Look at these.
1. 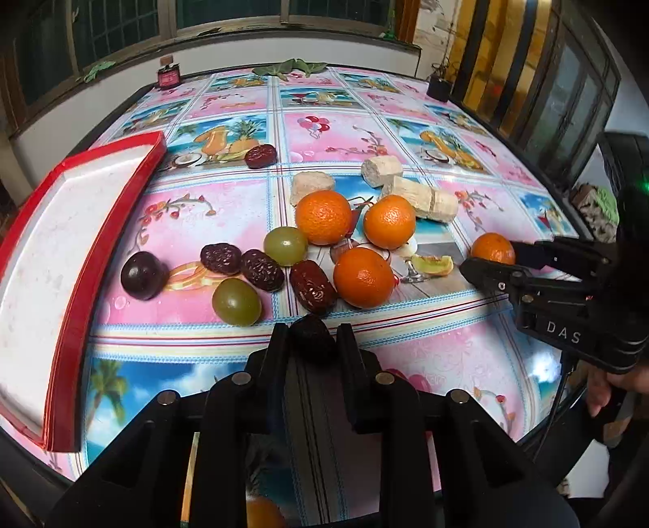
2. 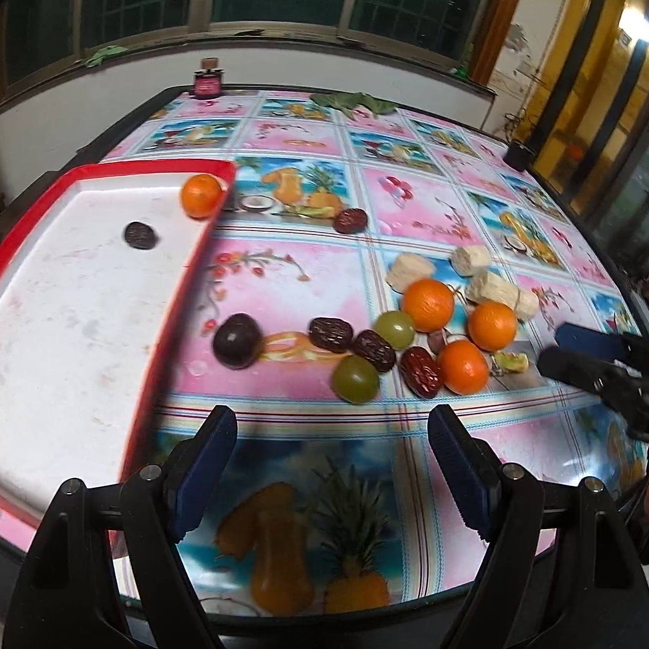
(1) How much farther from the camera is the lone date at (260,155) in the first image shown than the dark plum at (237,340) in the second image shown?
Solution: 5.1 cm.
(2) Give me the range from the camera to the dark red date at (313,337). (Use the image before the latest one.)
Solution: 11.2 cm.
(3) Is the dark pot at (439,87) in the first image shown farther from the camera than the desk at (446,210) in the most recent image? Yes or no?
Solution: Yes.
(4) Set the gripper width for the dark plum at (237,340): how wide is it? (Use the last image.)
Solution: 2.9 cm.
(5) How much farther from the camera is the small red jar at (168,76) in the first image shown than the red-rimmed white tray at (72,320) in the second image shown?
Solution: 23.3 cm.
